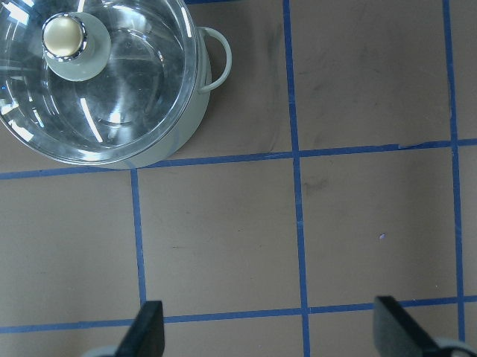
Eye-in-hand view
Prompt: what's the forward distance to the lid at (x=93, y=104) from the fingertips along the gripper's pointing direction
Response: Something like 296 mm.

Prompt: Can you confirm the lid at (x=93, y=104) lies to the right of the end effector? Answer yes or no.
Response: No

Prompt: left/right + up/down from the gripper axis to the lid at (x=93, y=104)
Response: Move 202 mm to the left and 127 mm up.

